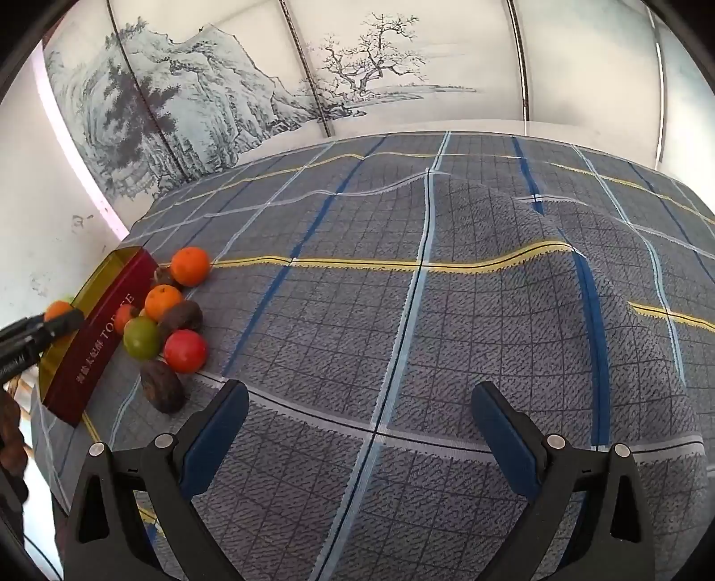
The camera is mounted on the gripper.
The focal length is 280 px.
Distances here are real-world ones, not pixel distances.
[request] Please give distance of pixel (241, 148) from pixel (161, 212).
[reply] 28.6 centimetres.
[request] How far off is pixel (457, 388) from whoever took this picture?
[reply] 11.9 centimetres.
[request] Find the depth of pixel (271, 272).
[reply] 21.5 centimetres.
